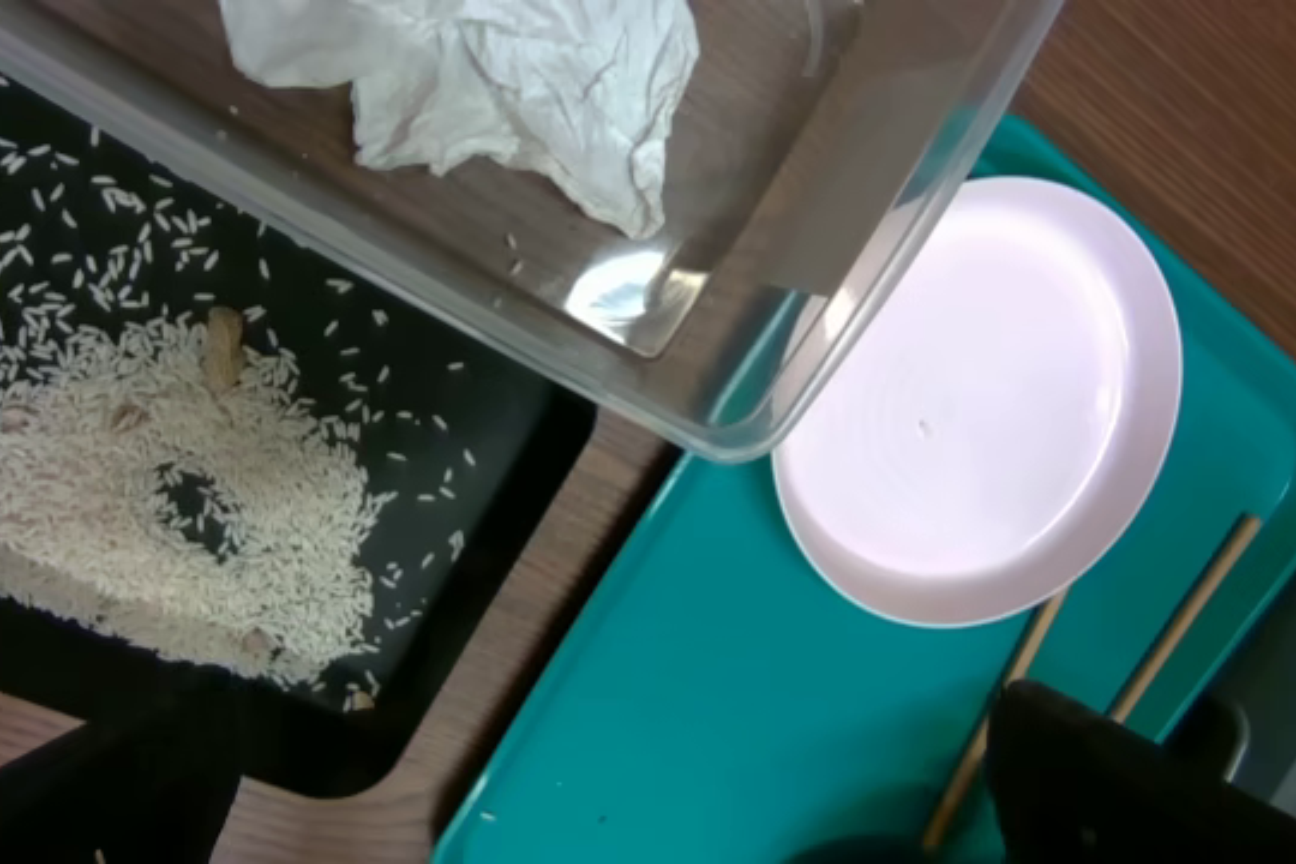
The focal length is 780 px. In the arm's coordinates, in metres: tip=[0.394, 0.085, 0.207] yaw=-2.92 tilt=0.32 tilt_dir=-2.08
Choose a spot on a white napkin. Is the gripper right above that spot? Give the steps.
White napkin: at (524, 82)
Where the gripper would land: (496, 404)
Gap right in the picture ≈ 0.011 m
Gap up in the picture ≈ 0.111 m
Picture right, in the arm's axes = (cos(yaw), sin(yaw)) = (cos(-2.92), sin(-2.92)) = (-0.976, -0.220)
Picture up, in the arm's axes = (-sin(yaw), cos(yaw)) = (0.220, -0.976)
Move = gap right × picture right + gap up × picture up = 0.011 × (-0.976, -0.220) + 0.111 × (0.220, -0.976) = (0.014, -0.111) m
New position = tip + move = (0.394, 0.085) + (0.014, -0.111) = (0.408, -0.026) m
Distance to move = √(0.014² + (-0.111)²) = 0.112 m
Lined up (within 0.02 m)? 0.112 ≥ 0.02, so no
